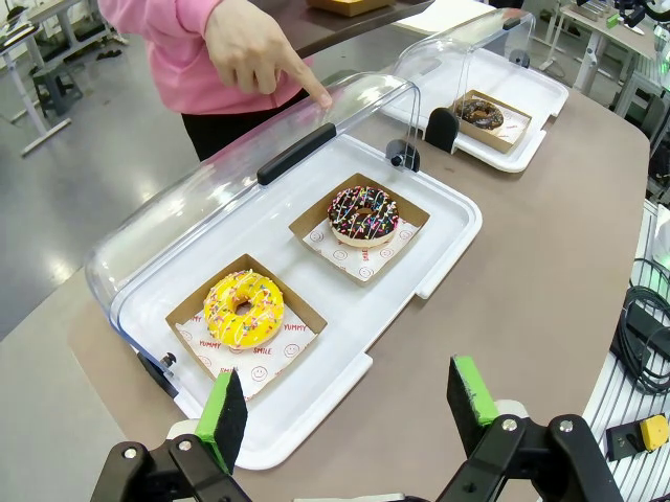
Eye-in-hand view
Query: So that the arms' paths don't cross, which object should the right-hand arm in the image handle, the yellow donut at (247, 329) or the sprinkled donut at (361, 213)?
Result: the sprinkled donut
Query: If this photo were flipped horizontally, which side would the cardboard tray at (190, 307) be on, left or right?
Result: right
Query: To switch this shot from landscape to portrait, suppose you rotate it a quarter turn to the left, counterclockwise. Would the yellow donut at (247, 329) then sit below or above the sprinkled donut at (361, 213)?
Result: below
